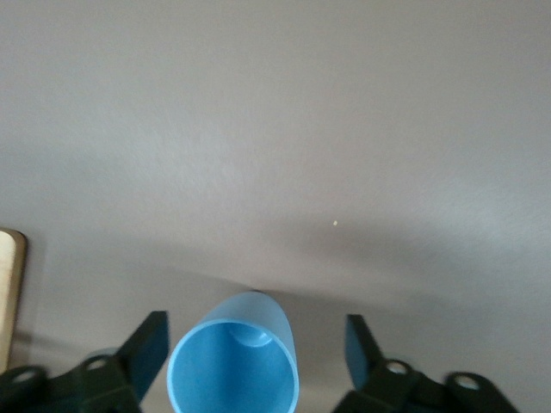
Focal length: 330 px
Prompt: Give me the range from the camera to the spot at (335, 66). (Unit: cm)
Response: 29

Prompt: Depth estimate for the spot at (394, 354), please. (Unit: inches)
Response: 12

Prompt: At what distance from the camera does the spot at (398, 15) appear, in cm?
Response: 28

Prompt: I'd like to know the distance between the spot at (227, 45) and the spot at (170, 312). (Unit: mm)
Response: 242

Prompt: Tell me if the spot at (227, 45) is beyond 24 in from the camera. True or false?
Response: False.

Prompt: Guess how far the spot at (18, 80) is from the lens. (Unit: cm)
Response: 30

